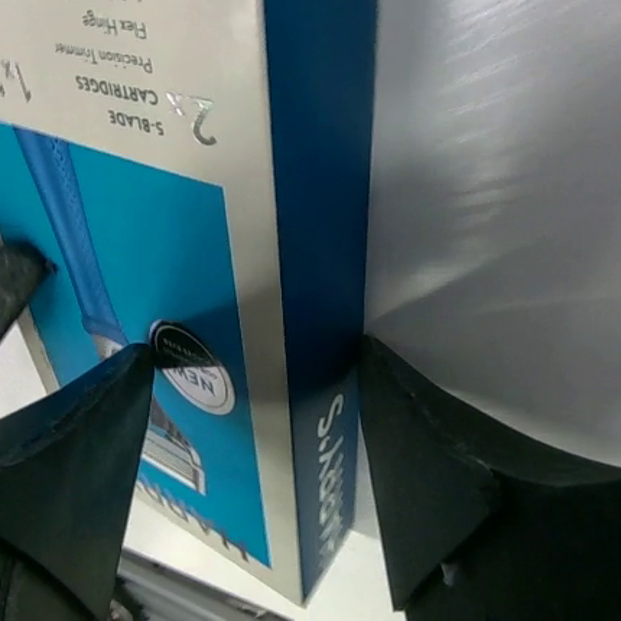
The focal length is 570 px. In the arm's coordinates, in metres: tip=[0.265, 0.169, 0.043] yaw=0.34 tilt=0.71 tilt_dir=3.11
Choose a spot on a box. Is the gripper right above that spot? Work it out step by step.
Box: at (150, 94)
Spot straight below the gripper: (254, 352)
Error right in the image ≈ -0.004 m
Error up in the image ≈ 0.072 m
Image right, in the arm's axes = (cos(yaw), sin(yaw)) = (cos(0.34), sin(0.34)) = (0.943, 0.333)
Image up, in the arm's axes = (-sin(yaw), cos(yaw)) = (-0.333, 0.943)
Move = error right * image right + error up * image up = -0.004 * (0.943, 0.333) + 0.072 * (-0.333, 0.943) = (-0.028, 0.067) m
Goal = tip + move = (0.265, 0.169) + (-0.028, 0.067) = (0.237, 0.236) m
Length of the move = sqrt((-0.028)^2 + 0.067^2) = 0.073 m
Lined up (within 0.02 m)? 0.073 >= 0.02, so no
